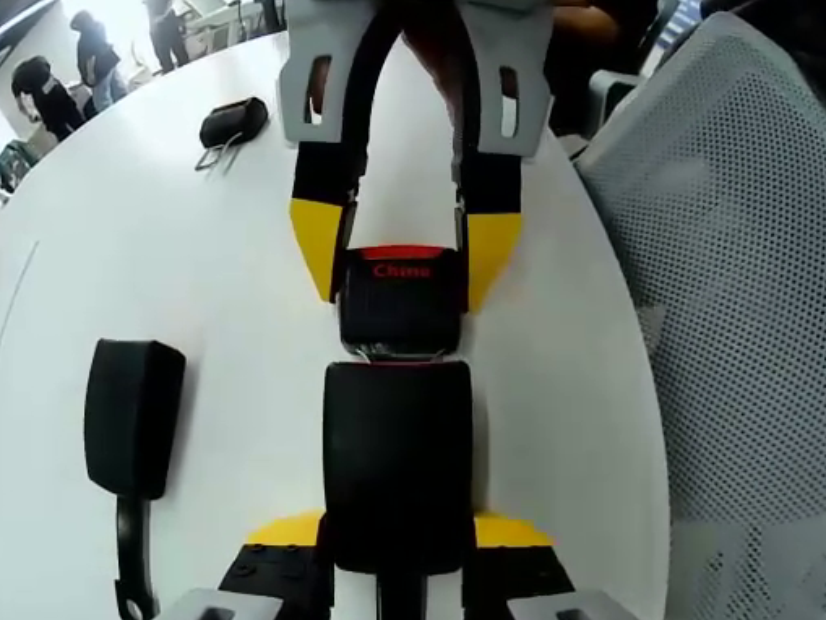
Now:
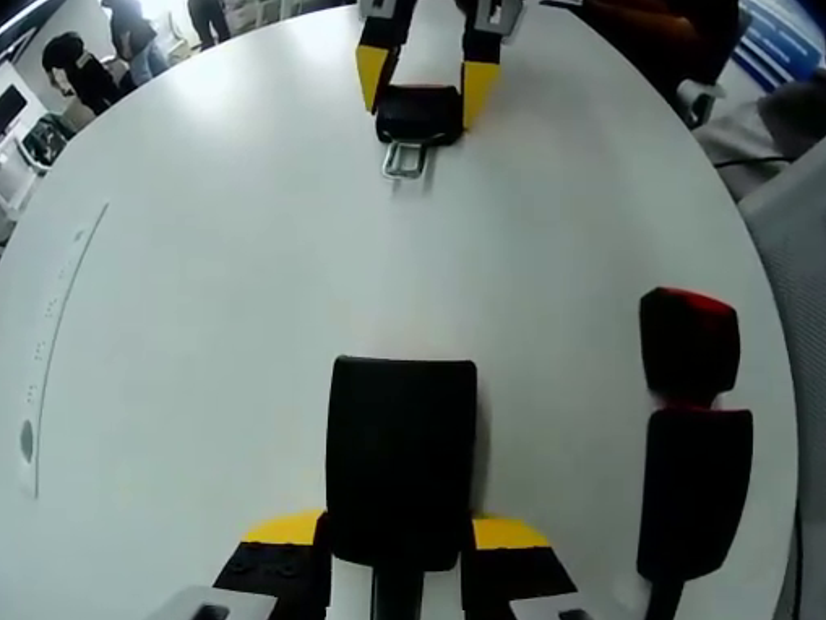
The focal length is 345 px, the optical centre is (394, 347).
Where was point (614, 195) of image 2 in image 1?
[389, 163]
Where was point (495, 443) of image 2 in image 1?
[212, 393]
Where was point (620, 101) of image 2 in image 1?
hidden
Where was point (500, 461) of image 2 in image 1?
[215, 409]
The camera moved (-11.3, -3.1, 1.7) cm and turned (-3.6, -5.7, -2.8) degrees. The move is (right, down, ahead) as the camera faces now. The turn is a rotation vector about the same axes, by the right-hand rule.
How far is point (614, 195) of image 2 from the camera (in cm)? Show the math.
In image 1: (389, 163)
Lens distortion: too large to triangulate
Depth ≈ 16.4 cm
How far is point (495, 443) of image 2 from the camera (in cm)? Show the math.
In image 1: (212, 393)
Lens distortion: too large to triangulate
Depth ≈ 13.5 cm
